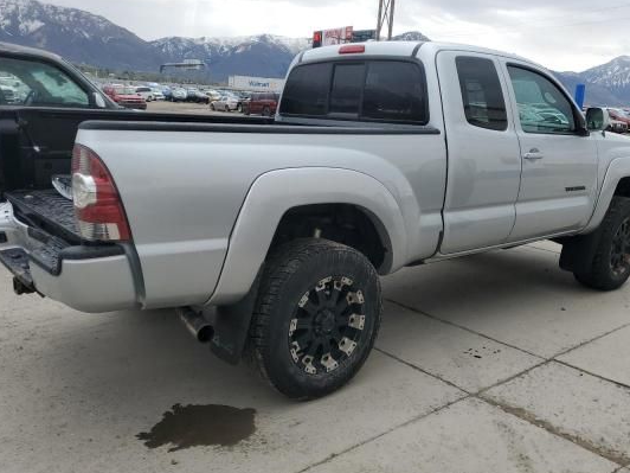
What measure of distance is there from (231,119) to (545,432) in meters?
2.93

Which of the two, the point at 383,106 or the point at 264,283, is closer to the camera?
the point at 264,283

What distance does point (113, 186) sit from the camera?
2451mm

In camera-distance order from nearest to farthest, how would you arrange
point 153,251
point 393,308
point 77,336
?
1. point 153,251
2. point 77,336
3. point 393,308

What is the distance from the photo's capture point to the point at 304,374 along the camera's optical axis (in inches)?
125

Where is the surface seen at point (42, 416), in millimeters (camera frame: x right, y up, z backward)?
(-1357, -895, -3095)

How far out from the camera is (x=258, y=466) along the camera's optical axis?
2.73 meters

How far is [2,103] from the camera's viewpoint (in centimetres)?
603

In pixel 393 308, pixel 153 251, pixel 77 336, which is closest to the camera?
pixel 153 251

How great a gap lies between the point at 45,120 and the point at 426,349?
2.79 metres

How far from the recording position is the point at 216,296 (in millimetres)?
2840

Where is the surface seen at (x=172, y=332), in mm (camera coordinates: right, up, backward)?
(-969, -651, -4233)

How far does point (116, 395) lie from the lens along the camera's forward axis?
11.0 feet

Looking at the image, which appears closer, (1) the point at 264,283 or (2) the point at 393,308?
(1) the point at 264,283

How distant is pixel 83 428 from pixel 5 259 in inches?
38.2

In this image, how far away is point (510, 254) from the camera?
683cm

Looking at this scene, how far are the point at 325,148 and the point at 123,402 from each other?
5.55 feet

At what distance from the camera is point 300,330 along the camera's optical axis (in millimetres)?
3151

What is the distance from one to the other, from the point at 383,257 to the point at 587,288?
9.27 ft

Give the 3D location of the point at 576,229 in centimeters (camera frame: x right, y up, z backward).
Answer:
(206, 6, -496)

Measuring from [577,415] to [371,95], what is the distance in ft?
7.61

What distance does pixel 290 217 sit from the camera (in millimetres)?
3288

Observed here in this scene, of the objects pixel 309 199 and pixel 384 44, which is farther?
pixel 384 44
